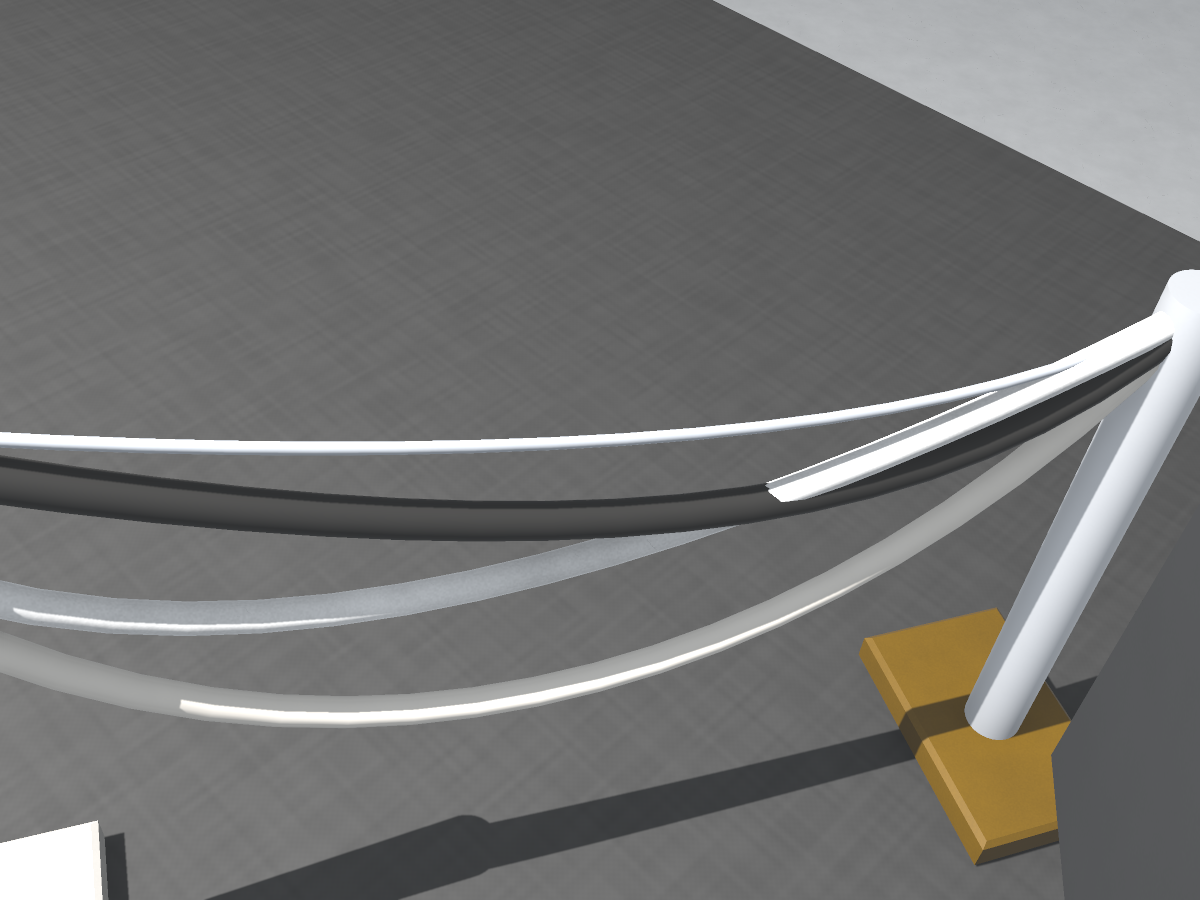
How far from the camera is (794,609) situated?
1.271 ft

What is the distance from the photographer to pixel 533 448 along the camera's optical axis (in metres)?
0.305

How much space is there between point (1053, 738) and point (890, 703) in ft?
0.199

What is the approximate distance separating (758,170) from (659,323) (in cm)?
16.2

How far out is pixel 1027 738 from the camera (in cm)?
48.5

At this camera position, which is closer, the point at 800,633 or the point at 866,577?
the point at 866,577

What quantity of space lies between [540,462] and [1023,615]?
233 millimetres

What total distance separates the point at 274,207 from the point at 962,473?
394mm

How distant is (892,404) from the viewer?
1.109ft

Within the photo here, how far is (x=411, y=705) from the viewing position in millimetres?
364

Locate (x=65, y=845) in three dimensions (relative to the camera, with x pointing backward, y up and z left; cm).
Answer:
(-42.9, -13.1, 17.8)

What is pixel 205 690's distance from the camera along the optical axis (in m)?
0.334

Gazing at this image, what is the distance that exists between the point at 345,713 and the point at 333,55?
23.24 inches

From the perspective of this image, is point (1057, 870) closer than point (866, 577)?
No

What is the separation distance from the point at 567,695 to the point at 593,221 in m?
0.399

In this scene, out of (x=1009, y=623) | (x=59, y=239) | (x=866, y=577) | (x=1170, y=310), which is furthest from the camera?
(x=59, y=239)

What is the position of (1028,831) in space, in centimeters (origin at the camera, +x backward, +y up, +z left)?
(-45.8, -13.5, -15.2)

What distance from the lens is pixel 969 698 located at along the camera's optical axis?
48.8 centimetres

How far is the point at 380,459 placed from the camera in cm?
58.4

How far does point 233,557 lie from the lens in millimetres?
538

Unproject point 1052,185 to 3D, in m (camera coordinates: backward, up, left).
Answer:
(-0.785, 0.161, -0.275)

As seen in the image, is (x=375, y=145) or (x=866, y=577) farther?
(x=375, y=145)

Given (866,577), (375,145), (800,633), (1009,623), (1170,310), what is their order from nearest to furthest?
1. (1170,310)
2. (866,577)
3. (1009,623)
4. (800,633)
5. (375,145)
